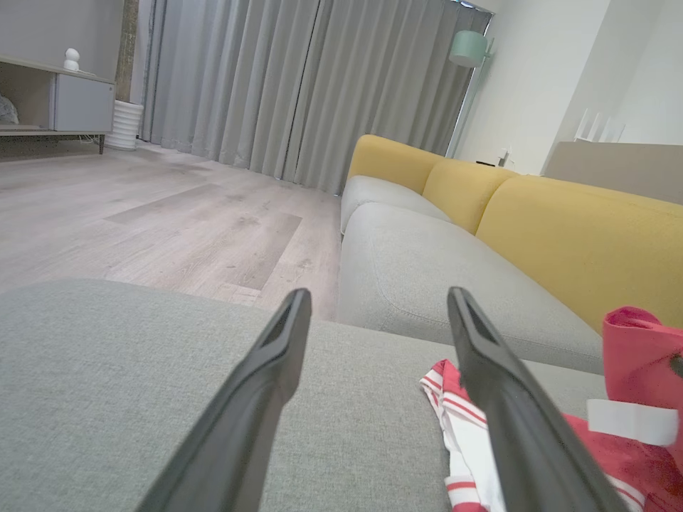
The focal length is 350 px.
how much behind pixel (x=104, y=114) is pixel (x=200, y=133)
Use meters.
by 1.09 metres
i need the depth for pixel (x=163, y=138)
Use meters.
I'd say 3.54 metres.
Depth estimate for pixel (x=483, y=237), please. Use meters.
Close to 1.54 metres.
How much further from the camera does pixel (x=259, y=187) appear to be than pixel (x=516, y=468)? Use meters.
Depth difference is 2.88 metres.
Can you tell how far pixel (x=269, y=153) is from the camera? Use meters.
I'd estimate 3.57 metres.
